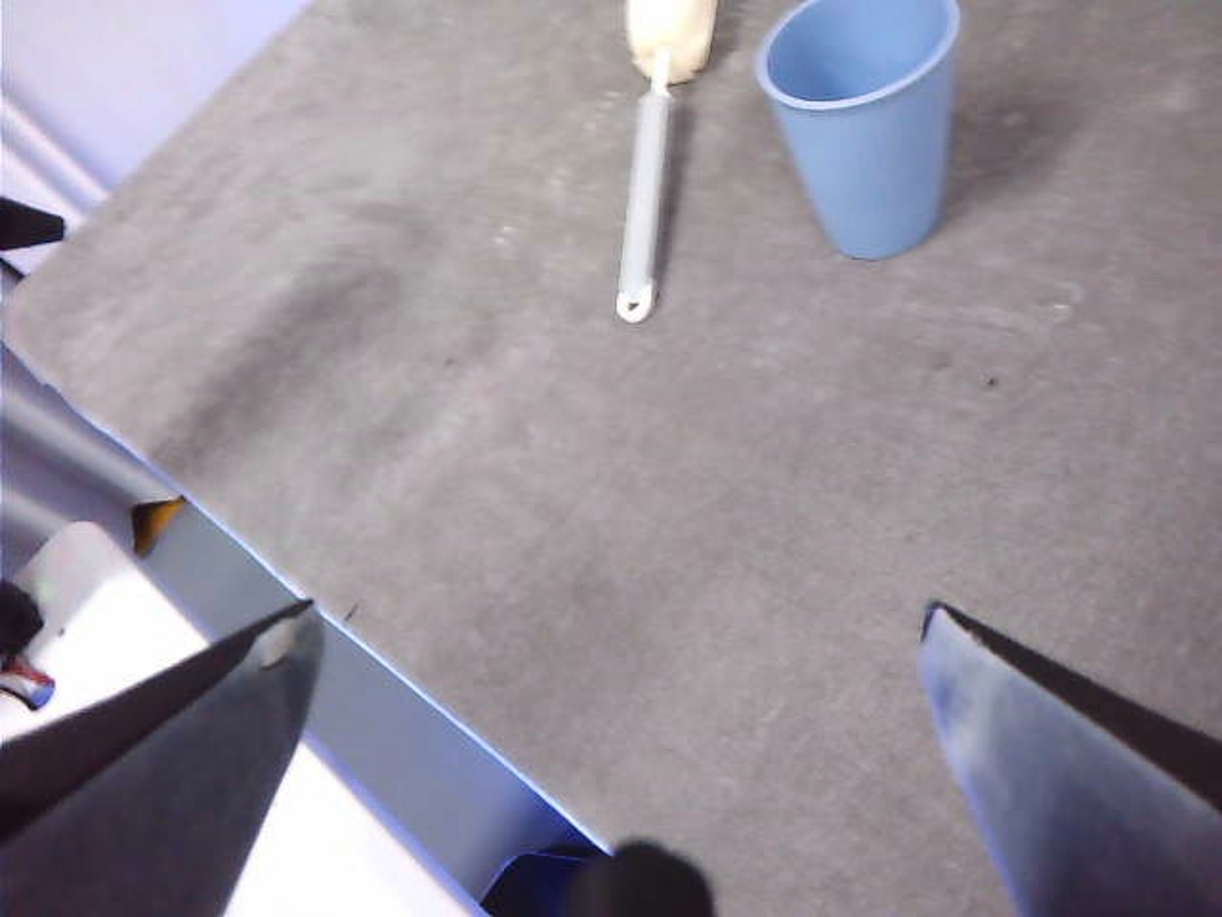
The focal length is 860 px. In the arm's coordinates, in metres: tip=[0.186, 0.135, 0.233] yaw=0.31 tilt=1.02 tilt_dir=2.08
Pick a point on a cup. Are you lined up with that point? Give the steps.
Cup: at (854, 75)
Where the gripper would land if lowered vertically: (815, 882)
Error right in the picture ≈ 0.071 m
Error up in the picture ≈ 0.333 m
Picture right, in the arm's axes = (cos(yaw), sin(yaw)) = (cos(0.31), sin(0.31)) = (0.952, 0.305)
Picture up, in the arm's axes = (-sin(yaw), cos(yaw)) = (-0.305, 0.952)
Move = error right · picture right + error up · picture up = 0.071 · (0.952, 0.305) + 0.333 · (-0.305, 0.952) = (-0.034, 0.339) m
Target = tip + move = (0.186, 0.135) + (-0.034, 0.339) = (0.152, 0.474) m
Distance to move = √((-0.034)² + 0.339²) = 0.341 m
Lined up (within 0.02 m)? 0.341 ≥ 0.02, so no
